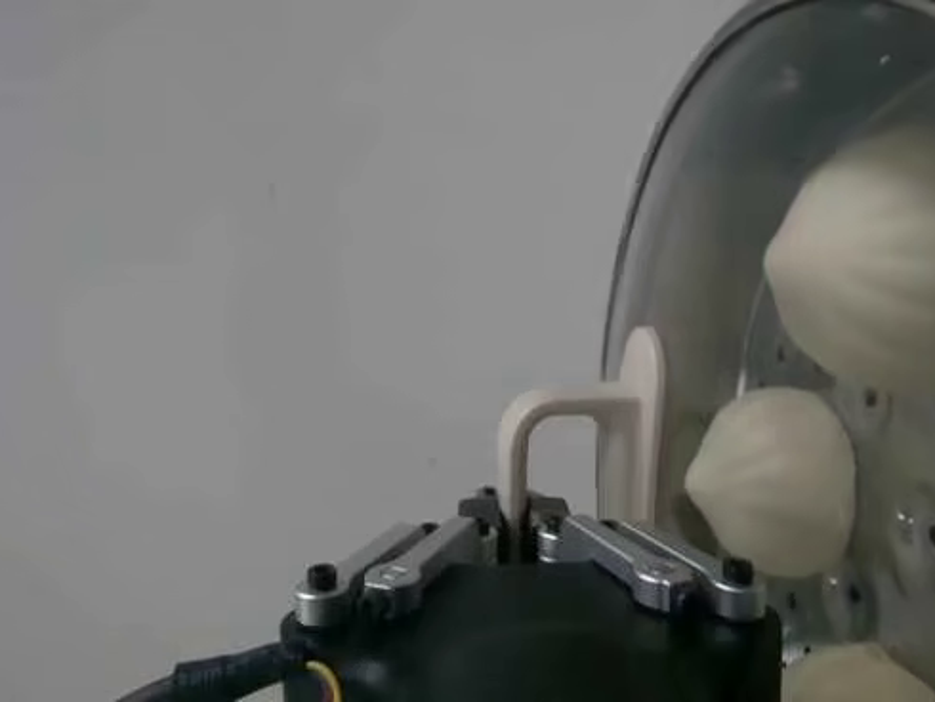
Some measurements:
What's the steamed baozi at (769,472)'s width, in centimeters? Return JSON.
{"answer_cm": 6.2}

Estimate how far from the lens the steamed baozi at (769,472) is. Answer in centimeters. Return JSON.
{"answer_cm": 23.3}

